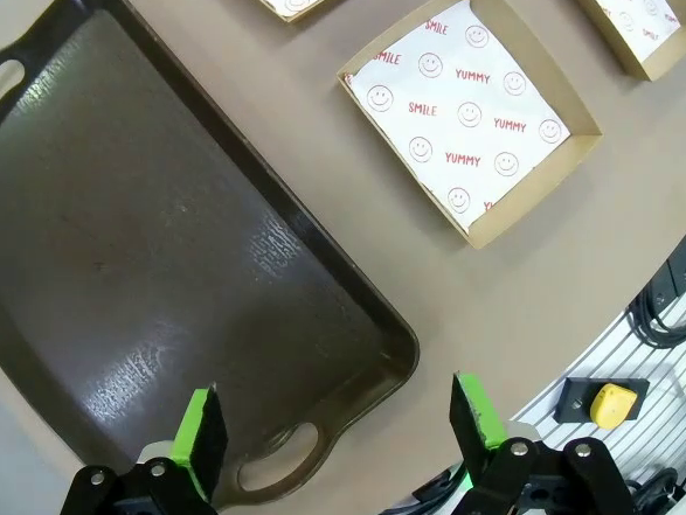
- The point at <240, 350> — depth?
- 0.295m
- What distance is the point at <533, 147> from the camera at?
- 0.287m
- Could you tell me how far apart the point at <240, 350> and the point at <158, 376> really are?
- 0.072m
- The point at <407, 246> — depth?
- 0.294m
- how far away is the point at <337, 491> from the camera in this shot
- 0.320m
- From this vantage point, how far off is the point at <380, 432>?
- 0.313m
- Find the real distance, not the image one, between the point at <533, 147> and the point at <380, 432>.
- 0.248m
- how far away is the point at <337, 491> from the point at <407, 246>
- 0.211m
